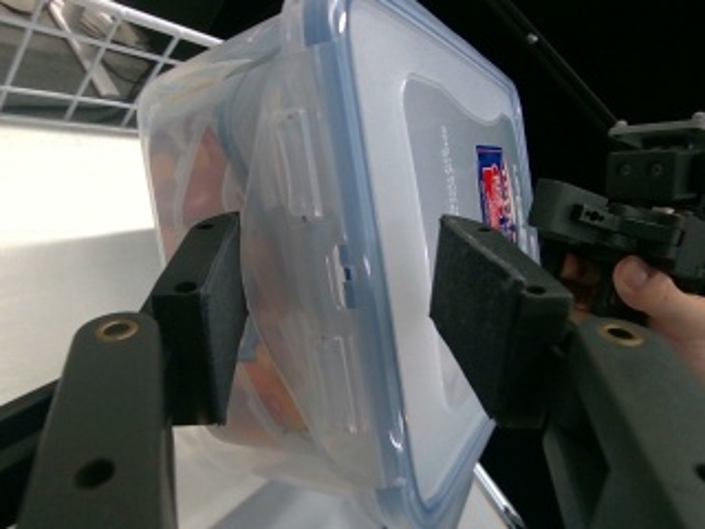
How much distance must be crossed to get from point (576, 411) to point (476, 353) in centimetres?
2.2

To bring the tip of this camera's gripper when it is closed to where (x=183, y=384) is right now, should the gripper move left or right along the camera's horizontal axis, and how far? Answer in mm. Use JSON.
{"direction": "left", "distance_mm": 29}

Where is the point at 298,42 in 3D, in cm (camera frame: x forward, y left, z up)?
(10.1, 1.2, 4.7)

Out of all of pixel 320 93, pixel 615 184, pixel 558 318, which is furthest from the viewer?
pixel 615 184

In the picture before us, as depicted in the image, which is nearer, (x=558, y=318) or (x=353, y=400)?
(x=558, y=318)

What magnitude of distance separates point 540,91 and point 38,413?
4.206ft

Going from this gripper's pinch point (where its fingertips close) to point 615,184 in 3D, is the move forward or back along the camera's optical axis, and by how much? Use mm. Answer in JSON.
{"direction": "forward", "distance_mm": 204}

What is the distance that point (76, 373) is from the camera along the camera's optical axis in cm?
6.1

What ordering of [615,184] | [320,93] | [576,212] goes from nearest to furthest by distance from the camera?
[320,93] → [576,212] → [615,184]

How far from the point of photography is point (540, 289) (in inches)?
3.16

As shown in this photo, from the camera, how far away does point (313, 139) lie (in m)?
0.10

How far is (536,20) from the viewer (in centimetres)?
114.2

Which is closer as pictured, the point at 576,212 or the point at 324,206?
the point at 324,206

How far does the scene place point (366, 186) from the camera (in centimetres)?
10.2

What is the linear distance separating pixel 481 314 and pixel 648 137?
0.29m

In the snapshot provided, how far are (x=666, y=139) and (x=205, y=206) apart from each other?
0.30 metres

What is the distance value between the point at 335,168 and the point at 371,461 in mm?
72

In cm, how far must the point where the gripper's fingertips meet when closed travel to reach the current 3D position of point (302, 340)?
2.2

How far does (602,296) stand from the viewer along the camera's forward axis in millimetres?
276

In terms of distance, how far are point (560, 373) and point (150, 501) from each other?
62 millimetres

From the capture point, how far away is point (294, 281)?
11.4cm

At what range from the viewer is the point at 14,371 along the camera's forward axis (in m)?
0.28

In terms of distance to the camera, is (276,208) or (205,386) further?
(276,208)

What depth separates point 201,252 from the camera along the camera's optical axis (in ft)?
0.30

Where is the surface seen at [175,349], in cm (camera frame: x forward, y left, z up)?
(7.9, 3.0, -1.4)

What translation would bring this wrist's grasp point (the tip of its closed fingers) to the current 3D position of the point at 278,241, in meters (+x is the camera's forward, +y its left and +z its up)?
(0.002, 0.017, 0.008)

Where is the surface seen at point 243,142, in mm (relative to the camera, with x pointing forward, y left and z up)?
(120, 28, 31)
